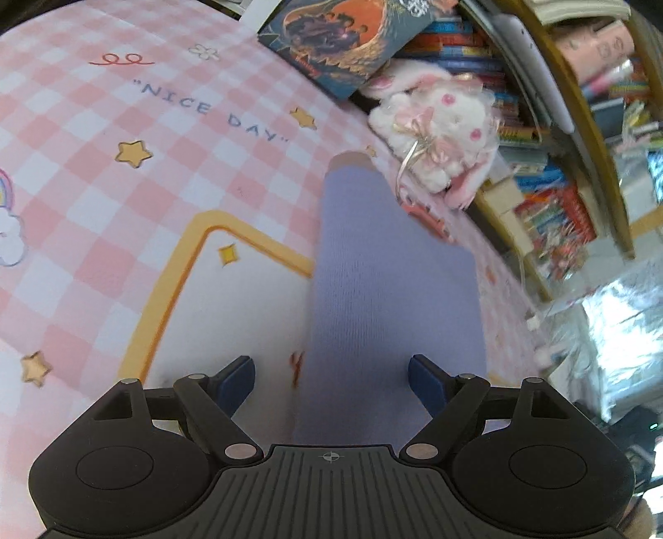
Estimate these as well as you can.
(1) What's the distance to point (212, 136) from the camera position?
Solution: I'd say 20.6 centimetres.
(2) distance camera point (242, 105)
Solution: It's about 24.4 centimetres away.
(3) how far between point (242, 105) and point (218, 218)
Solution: Somewhere around 13.9 centimetres.
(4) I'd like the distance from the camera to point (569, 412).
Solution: That's 6.5 centimetres.
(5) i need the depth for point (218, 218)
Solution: 18.3 centimetres from the camera.
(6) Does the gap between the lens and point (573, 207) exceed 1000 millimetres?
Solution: no
